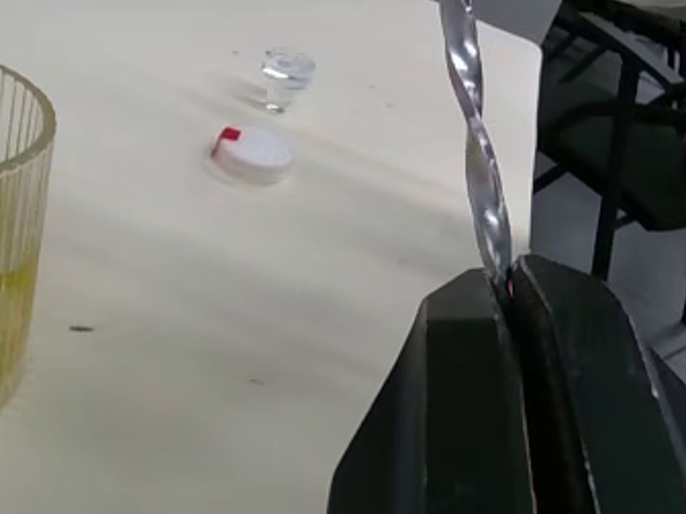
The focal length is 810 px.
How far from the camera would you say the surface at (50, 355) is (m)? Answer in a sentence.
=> Measured from the camera, the surface at (50, 355) is 0.289 meters away.
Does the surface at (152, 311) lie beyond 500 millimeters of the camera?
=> no
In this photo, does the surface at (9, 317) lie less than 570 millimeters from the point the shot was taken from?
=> yes
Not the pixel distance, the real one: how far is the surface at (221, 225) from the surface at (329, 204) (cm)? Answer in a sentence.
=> The distance of the surface at (221, 225) from the surface at (329, 204) is about 6.2 centimeters.
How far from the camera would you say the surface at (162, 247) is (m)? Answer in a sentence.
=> The distance from the camera to the surface at (162, 247) is 0.349 meters.
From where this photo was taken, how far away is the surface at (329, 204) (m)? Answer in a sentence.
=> The camera sees the surface at (329, 204) at a depth of 0.409 meters.
